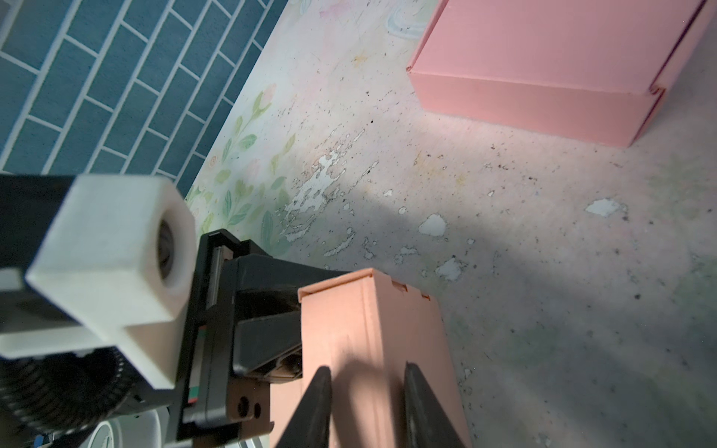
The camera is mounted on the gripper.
Prompt: Give the end-effector-frame move to the pink box at (571,69), all three parts. Give it in cm.
Response: right by 11.5; up by 10.1; forward by 9.9

